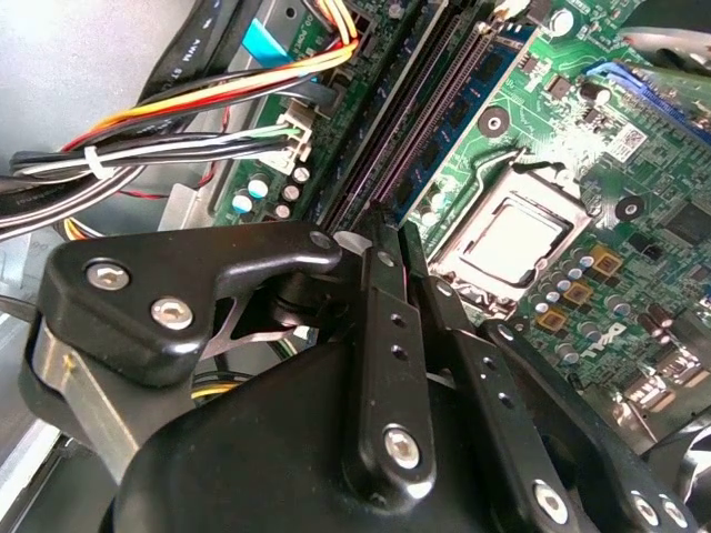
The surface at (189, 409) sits 7 centimeters from the camera.
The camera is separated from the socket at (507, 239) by 19 centimeters.
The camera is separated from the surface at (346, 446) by 7 centimeters.
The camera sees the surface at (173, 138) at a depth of 12 centimeters.
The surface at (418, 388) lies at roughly 8 centimeters from the camera.
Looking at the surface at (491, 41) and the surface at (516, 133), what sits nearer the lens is the surface at (491, 41).
